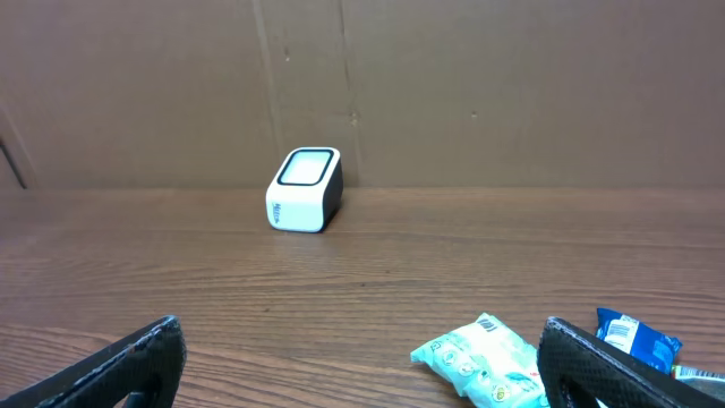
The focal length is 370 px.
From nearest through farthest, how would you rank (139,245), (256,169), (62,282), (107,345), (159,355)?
1. (159,355)
2. (107,345)
3. (62,282)
4. (139,245)
5. (256,169)

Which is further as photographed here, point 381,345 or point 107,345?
point 107,345

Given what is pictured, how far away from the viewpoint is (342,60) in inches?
22.76

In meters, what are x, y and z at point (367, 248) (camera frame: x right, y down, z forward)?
(0.011, 0.059, 0.472)

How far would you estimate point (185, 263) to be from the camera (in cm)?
48.6

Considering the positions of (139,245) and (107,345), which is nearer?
(107,345)

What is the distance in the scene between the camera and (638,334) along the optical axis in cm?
26.7

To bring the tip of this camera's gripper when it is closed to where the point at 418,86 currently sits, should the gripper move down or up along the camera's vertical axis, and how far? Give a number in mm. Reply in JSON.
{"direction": "up", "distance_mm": 213}

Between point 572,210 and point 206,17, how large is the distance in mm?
641

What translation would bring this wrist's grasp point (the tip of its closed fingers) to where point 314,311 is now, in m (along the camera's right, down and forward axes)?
(-0.046, 0.077, 0.283)

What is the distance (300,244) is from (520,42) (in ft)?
1.35

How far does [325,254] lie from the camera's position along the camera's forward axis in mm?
471

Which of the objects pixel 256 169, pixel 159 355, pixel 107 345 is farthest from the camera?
pixel 256 169

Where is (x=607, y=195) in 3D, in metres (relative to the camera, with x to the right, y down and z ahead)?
(0.365, -0.010, 0.535)

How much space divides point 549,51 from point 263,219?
484 millimetres

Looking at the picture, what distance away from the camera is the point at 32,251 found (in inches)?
22.19

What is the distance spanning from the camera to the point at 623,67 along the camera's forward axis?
490 millimetres

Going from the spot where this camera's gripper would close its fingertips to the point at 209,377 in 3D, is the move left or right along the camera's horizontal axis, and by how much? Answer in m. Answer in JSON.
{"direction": "left", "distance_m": 0.129}

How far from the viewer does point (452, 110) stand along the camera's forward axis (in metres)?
0.57

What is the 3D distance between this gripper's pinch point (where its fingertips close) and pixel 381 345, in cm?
25.2

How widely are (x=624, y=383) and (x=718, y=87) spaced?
2.013 feet

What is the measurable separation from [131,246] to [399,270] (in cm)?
40.4

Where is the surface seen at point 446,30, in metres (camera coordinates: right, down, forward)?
(0.126, -0.247, 0.524)

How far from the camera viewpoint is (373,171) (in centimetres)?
64.4

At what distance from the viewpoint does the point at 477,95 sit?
0.55m

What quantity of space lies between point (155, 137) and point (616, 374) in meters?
0.82

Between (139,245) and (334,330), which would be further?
(139,245)
